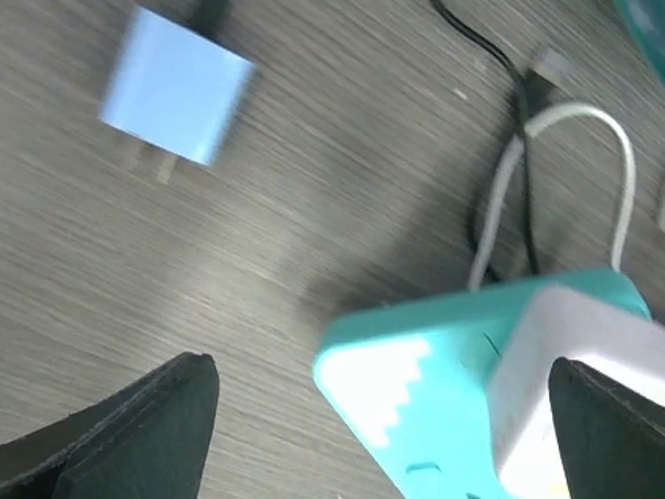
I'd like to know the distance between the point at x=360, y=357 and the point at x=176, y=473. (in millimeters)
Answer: ~129 millimeters
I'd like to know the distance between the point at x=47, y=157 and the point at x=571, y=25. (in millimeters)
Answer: ~225 millimeters
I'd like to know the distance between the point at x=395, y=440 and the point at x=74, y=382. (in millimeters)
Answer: ~145 millimeters
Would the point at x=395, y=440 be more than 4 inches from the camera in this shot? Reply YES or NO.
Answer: YES
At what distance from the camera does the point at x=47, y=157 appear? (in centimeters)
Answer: ~25.3 centimeters
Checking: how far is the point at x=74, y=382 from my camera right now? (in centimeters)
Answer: ~28.2 centimeters
